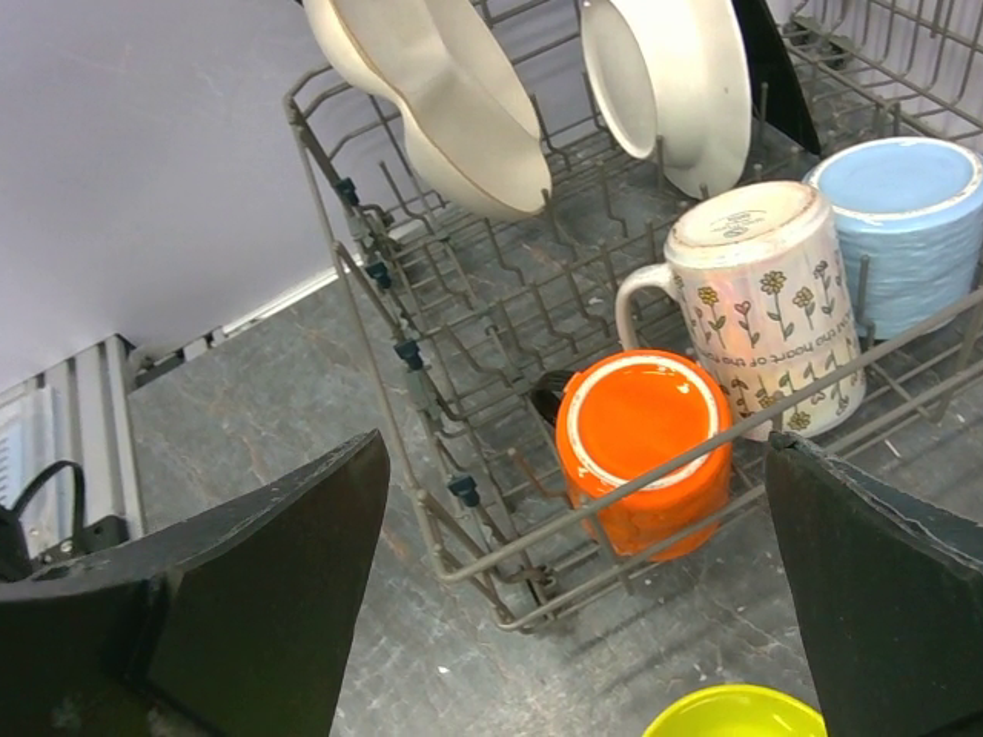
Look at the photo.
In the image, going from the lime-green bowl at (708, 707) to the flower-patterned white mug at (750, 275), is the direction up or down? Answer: Up.
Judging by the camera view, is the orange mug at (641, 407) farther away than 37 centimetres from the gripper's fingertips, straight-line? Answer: No.
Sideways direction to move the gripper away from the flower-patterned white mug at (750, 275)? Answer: Left.
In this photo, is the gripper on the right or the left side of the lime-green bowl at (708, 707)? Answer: Left.
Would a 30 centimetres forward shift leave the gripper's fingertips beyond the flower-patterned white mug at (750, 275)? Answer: Yes.
